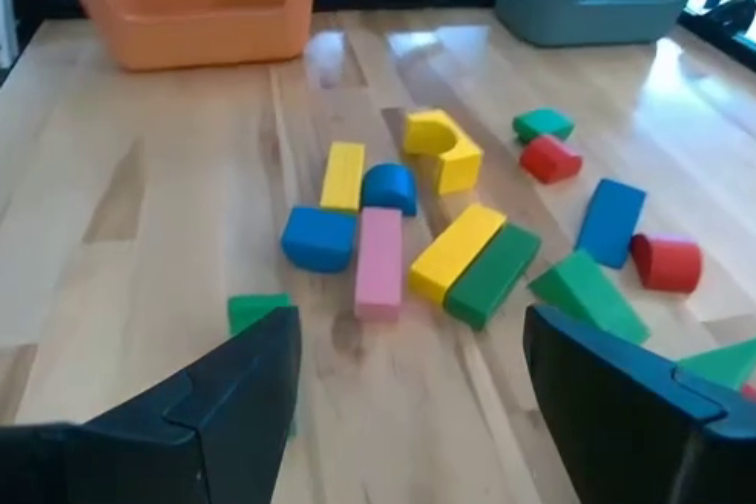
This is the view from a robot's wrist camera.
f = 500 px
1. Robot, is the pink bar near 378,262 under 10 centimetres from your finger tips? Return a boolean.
False
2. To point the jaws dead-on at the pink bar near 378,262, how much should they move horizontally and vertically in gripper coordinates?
0.7 centimetres to the left, then 5.5 centimetres down
